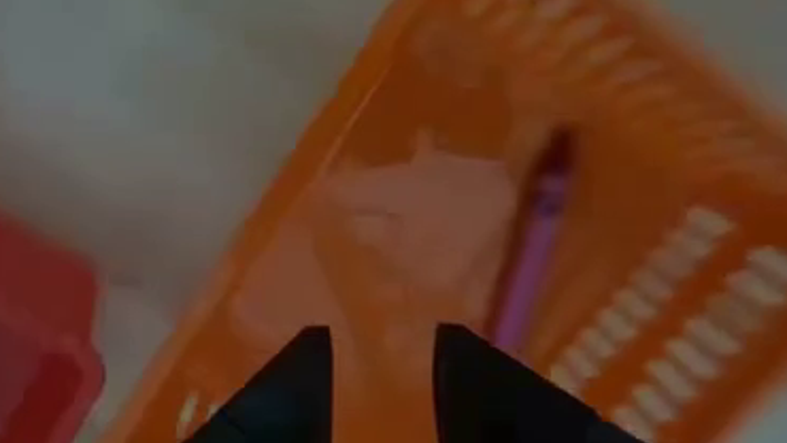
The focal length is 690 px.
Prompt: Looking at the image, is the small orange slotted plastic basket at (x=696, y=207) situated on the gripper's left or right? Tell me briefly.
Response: Going by the photo, right.

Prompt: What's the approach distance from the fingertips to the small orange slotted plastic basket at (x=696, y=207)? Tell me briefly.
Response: 7.7 cm or so.

